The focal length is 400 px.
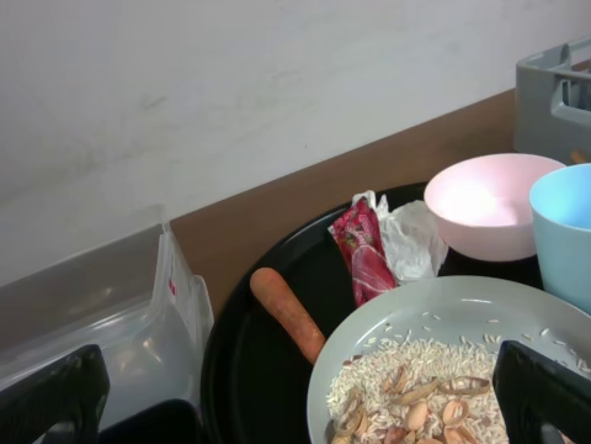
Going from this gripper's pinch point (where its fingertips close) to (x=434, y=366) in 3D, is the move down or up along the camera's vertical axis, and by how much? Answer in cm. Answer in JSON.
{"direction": "down", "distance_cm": 6.0}

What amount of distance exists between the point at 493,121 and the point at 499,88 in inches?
4.56

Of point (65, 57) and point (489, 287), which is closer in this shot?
point (489, 287)

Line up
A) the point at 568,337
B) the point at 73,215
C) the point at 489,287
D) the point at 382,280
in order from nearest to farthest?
1. the point at 568,337
2. the point at 489,287
3. the point at 382,280
4. the point at 73,215

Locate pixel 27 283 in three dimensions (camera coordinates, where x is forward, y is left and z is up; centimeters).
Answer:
(40.7, 27.1, -6.2)

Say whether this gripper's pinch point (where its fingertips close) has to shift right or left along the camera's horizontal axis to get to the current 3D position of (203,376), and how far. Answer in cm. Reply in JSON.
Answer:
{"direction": "left", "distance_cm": 7.1}

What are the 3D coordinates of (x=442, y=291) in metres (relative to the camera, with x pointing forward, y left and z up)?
(0.301, -0.112, -0.053)

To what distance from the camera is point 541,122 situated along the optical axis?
42.7 cm

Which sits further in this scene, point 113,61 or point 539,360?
point 113,61

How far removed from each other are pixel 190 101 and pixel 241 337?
35.5 centimetres

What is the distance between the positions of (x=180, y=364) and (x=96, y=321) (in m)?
0.206

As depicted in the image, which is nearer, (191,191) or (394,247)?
(394,247)

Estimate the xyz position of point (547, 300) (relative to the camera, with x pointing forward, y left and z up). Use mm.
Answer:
(258, -166, -51)

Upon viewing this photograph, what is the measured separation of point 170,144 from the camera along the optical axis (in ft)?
1.900

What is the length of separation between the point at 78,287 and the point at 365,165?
39.6 centimetres

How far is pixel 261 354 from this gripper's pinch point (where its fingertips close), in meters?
0.248

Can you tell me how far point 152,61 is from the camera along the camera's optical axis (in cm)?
53.0

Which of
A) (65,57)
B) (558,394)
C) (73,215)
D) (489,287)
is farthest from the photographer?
(73,215)

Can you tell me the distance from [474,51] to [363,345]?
1.740 ft

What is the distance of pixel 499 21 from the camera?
1.972 feet

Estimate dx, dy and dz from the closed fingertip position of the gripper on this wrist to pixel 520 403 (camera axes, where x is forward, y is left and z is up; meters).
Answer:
(-0.011, -0.047, -0.005)

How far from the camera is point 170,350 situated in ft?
0.909

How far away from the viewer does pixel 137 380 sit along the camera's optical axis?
26.6 centimetres

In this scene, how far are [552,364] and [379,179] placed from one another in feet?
1.524

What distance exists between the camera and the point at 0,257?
59.1cm

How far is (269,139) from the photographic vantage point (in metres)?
0.606

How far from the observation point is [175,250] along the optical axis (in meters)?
0.357
